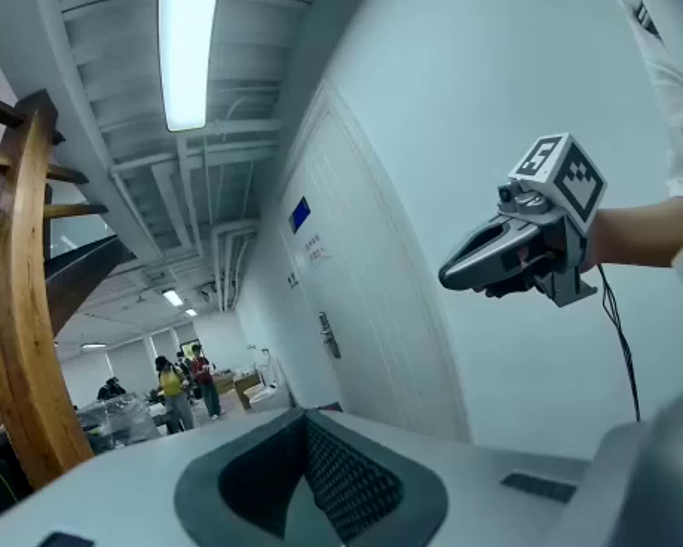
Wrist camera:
The depth of pixel column 337, row 231 minus the depth of pixel column 380, row 281 comes out to 0.16 meters.
The range from the camera to pixel column 150, row 277 is 2.85 meters.
The camera's distance to pixel column 220, row 266 comes out to 2.96 meters.
The camera's distance to pixel column 266, row 156 comes out to 1.50 meters.
The z-distance from the camera to pixel column 214, row 150 is 1.22 meters.
The image puts pixel column 305, row 330 at a depth of 1.95 meters.
Taking depth into account, pixel column 305, row 330 and pixel column 337, row 231 are 1.11 meters apart.
